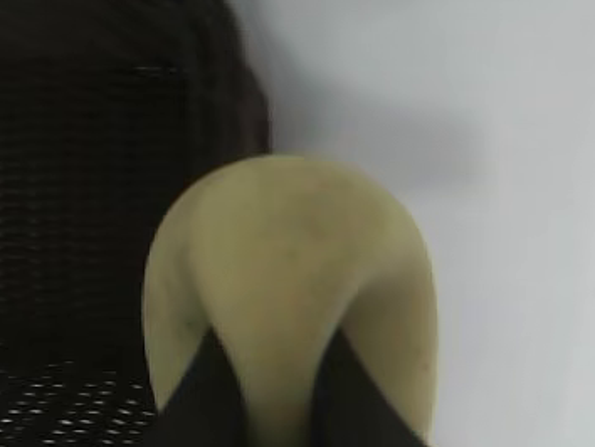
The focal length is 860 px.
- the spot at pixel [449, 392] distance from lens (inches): 12
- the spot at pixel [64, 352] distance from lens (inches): 14
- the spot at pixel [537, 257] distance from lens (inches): 11
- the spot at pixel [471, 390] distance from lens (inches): 12
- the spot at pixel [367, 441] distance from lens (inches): 4
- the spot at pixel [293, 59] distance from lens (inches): 12
